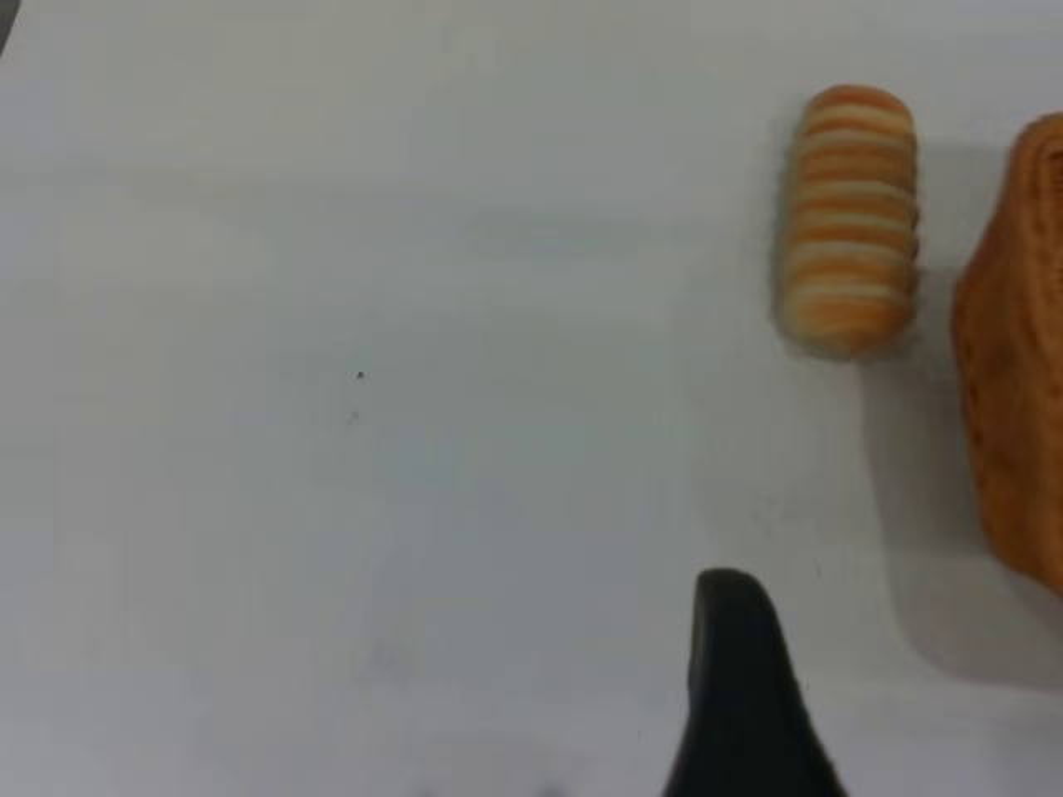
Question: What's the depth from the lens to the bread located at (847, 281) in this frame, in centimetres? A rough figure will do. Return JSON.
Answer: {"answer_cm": 47}

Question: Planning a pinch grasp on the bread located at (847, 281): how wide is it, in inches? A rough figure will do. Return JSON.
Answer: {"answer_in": 2}

